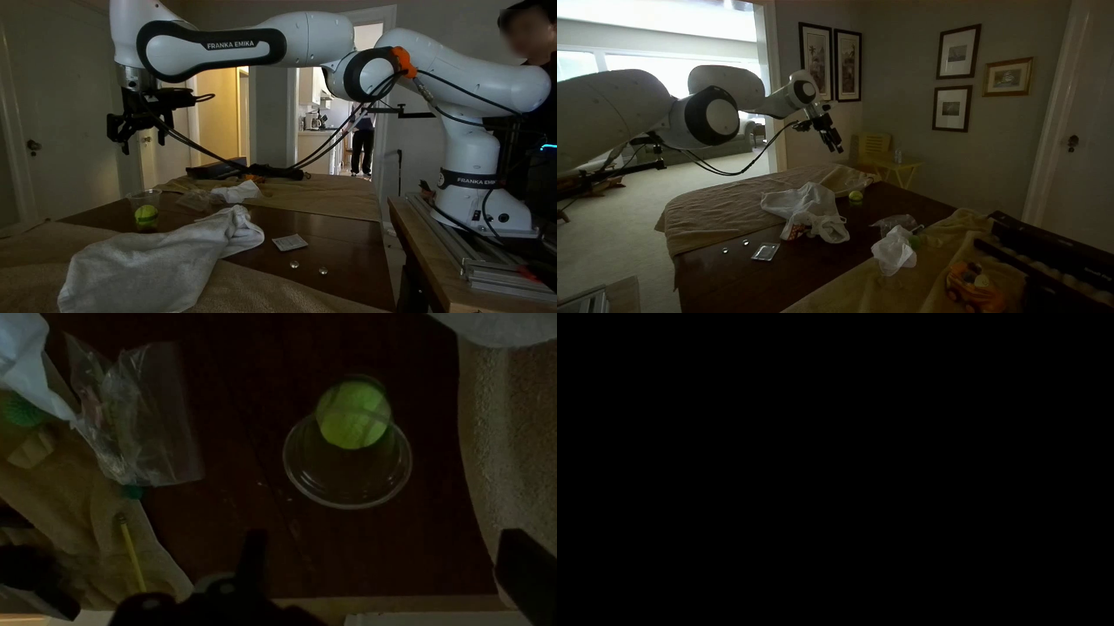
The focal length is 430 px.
Weighing the surface at [427, 481] against the pencil @ [132, 554] for camera distance, the nearer is the surface at [427, 481].
Relative to the camera, the yellow-green ball @ [354, 416] sits at a depth of 33.6 centimetres.
In camera coordinates, the surface at [473, 432] has a depth of 36.5 centimetres.
Comparing the surface at [430, 547] with the surface at [527, 505], the object at greater depth is the surface at [430, 547].
